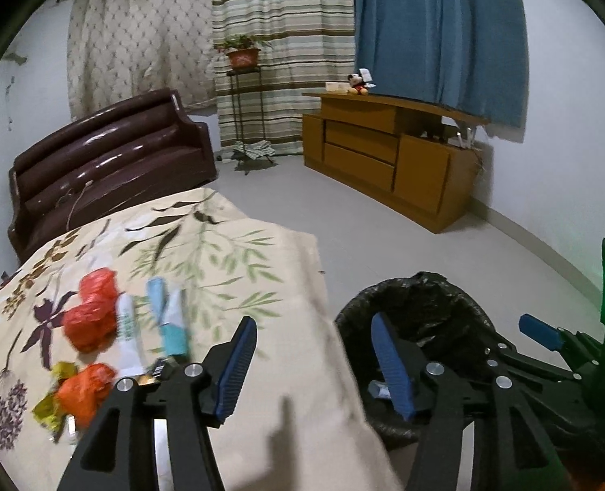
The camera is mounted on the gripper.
- closer to viewer point (421,402) vs point (157,246): Point (421,402)
- depth of point (305,74): 76 inches
- point (374,227) vs point (387,341) farther: Point (374,227)
